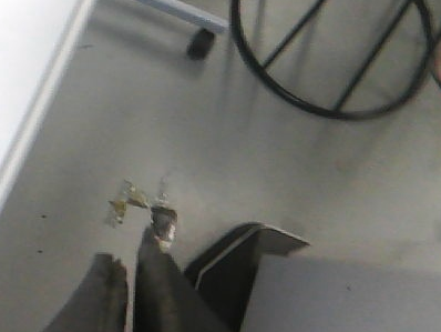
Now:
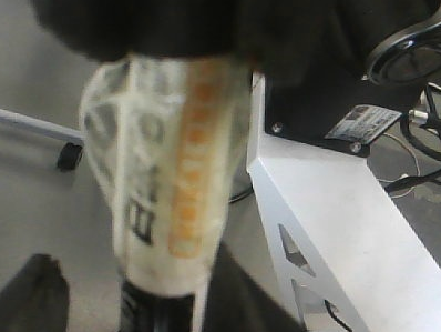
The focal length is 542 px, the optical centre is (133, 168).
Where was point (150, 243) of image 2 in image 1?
moved
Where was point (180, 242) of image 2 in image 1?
moved
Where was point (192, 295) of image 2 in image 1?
moved
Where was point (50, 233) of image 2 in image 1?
[173, 121]
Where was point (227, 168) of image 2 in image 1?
moved
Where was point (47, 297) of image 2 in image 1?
on the gripper
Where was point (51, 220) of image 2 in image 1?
[176, 108]
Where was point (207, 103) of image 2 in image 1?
moved
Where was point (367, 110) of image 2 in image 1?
out of view
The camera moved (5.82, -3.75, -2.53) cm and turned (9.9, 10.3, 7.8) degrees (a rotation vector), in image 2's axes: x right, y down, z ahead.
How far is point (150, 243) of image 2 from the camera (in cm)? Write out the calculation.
Match in image 1: it moved, so can't triangulate
Estimated depth ≈ 8.8 cm
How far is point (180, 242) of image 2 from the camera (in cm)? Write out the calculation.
Match in image 1: it moved, so can't triangulate
Estimated depth ≈ 8.7 cm
